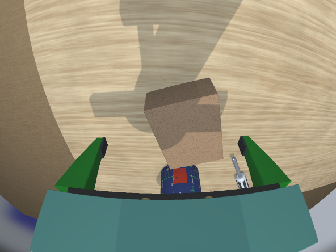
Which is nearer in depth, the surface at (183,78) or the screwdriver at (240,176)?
The surface at (183,78).
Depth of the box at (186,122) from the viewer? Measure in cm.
Approximately 19.3 cm.
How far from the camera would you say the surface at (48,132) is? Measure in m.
Approximately 1.273 m.
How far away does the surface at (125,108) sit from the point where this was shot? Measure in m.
Approximately 0.229 m.
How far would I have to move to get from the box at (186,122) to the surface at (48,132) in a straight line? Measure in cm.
Approximately 153.9 cm.
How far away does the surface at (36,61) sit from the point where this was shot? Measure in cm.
Approximately 17.2 cm.
